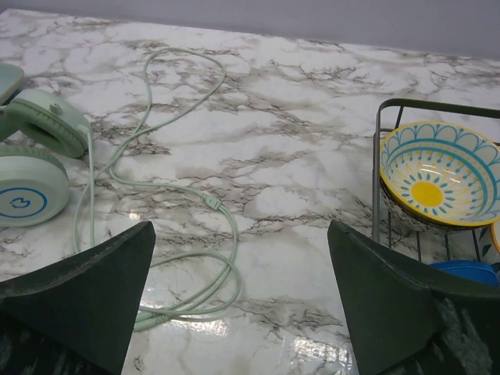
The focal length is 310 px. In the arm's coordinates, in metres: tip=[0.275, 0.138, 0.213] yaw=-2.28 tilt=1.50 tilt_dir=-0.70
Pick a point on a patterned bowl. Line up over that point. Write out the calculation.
Patterned bowl: pixel (440, 167)
Spot straight below the gripper: (257, 323)
Error right in the picture ≈ 0.205 m
Error up in the picture ≈ 0.142 m
Picture right, in the arm's axes = (cos(yaw), sin(yaw)) = (cos(-2.28), sin(-2.28)) = (-0.651, -0.759)
Picture up, in the arm's axes = (-sin(yaw), cos(yaw)) = (0.759, -0.651)
Move = error right * picture right + error up * picture up = 0.205 * (-0.651, -0.759) + 0.142 * (0.759, -0.651) = (-0.026, -0.248) m
Target = tip + move = (0.275, 0.138) + (-0.026, -0.248) = (0.249, -0.110) m
Distance to move = sqrt((-0.026)^2 + (-0.248)^2) = 0.249 m
Lined up before the move (within 0.02 m)? 0.249 >= 0.02, so no
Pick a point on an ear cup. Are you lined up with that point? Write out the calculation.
Ear cup: pixel (42, 125)
Spot straight below the gripper: (257, 323)
Error right in the picture ≈ -0.255 m
Error up in the picture ≈ 0.212 m
Picture right, in the arm's axes = (cos(yaw), sin(yaw)) = (cos(-2.28), sin(-2.28)) = (-0.651, -0.759)
Picture up, in the arm's axes = (-sin(yaw), cos(yaw)) = (0.759, -0.651)
Move = error right * picture right + error up * picture up = -0.255 * (-0.651, -0.759) + 0.212 * (0.759, -0.651) = (0.327, 0.056) m
Target = tip + move = (0.275, 0.138) + (0.327, 0.056) = (0.602, 0.194) m
Distance to move = sqrt(0.327^2 + 0.056^2) = 0.332 m
Lined up (within 0.02 m)? 0.332 >= 0.02, so no
